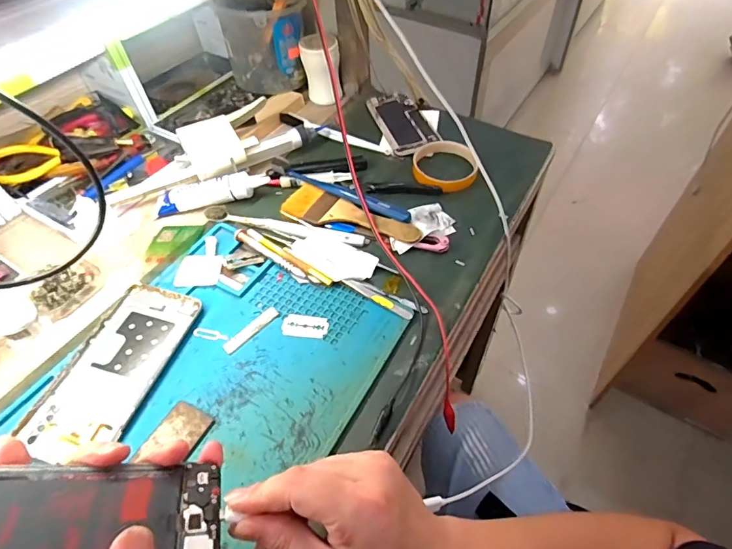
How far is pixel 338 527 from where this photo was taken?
0.759 feet

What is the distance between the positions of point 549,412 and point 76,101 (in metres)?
1.17

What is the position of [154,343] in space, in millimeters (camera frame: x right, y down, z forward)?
(-190, 62, 423)

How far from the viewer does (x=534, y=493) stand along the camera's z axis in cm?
57.1

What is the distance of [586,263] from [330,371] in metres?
1.68

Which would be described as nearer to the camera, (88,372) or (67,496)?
(67,496)

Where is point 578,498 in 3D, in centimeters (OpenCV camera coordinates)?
(52.1, 54.5, 104.9)

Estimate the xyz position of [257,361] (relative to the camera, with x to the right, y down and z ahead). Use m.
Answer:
(-0.094, 0.077, 0.405)

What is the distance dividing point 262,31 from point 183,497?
0.55m

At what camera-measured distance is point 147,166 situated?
0.59 meters

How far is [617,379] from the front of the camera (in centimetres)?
114.3

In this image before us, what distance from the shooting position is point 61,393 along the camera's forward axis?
1.286 ft

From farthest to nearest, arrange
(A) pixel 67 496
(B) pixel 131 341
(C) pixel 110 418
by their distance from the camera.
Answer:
(B) pixel 131 341 > (C) pixel 110 418 > (A) pixel 67 496

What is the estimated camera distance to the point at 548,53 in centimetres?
200.6

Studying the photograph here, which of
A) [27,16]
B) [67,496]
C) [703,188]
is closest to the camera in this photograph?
[67,496]

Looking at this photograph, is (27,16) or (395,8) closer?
(27,16)

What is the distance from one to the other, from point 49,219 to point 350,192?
338 millimetres

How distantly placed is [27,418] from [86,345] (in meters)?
0.07

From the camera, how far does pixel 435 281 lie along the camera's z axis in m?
0.46

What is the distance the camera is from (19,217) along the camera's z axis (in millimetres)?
543

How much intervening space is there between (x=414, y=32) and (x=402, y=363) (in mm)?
1095

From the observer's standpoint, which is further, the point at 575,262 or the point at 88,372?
the point at 575,262

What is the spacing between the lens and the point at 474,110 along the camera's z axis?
1252 millimetres
